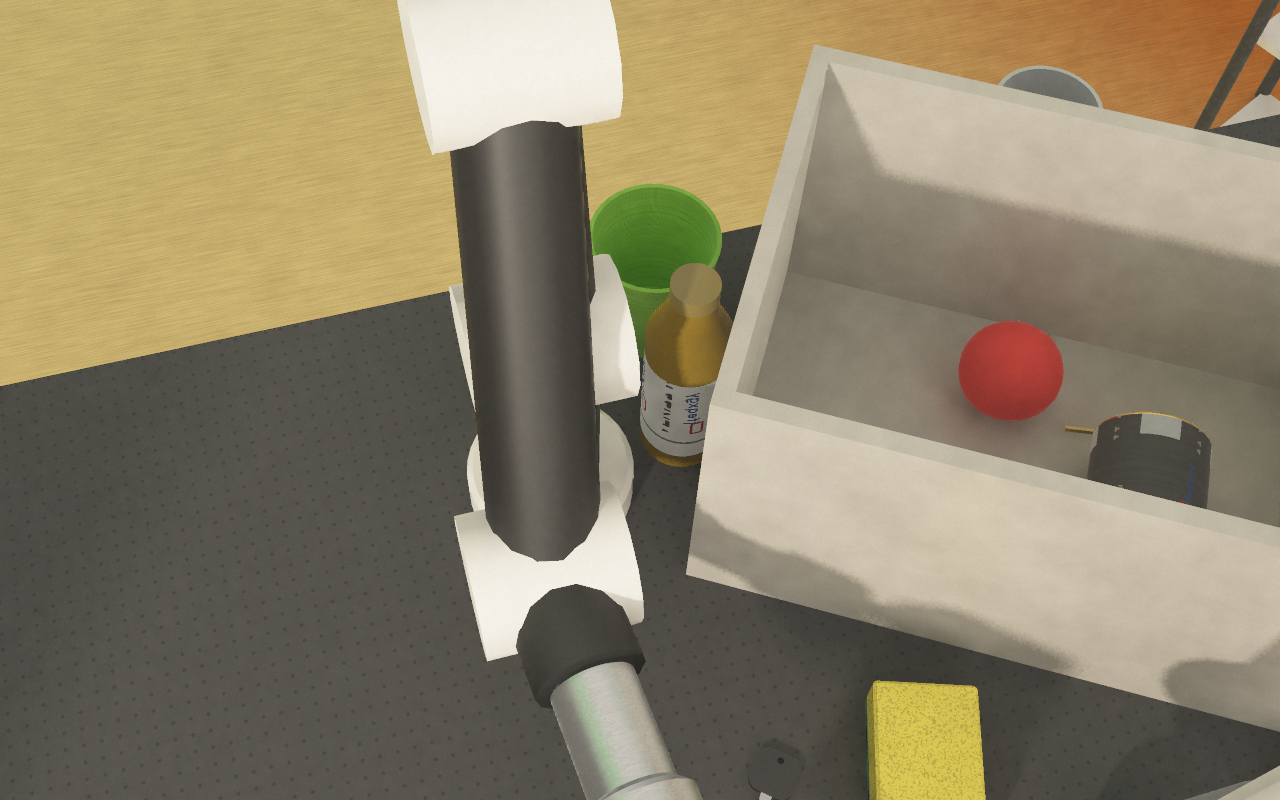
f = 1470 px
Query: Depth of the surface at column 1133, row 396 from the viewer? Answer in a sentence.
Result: The distance from the camera to the surface at column 1133, row 396 is 102.1 cm.
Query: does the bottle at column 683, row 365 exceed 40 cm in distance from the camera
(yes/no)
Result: yes
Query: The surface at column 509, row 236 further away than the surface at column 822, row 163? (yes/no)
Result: no
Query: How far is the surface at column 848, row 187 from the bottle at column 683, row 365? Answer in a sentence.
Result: A straight line from the surface at column 848, row 187 to the bottle at column 683, row 365 would be 18.7 cm long.
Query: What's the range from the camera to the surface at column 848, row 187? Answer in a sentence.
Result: In this image, the depth of the surface at column 848, row 187 is roughly 97.0 cm.
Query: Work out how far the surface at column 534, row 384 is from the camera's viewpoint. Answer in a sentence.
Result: From the viewpoint of this photo, the surface at column 534, row 384 is 73.4 cm away.
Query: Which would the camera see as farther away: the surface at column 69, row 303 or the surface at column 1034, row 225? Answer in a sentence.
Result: Of the surface at column 69, row 303 and the surface at column 1034, row 225, the more remote from the camera is the surface at column 69, row 303.
